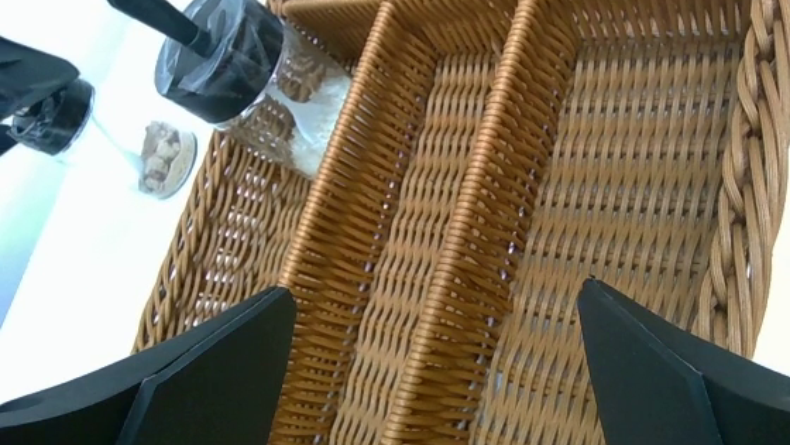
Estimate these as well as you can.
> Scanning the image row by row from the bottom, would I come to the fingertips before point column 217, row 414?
no
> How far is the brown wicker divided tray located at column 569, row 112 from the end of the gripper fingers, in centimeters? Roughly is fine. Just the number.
15
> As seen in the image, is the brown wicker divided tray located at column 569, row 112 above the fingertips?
yes
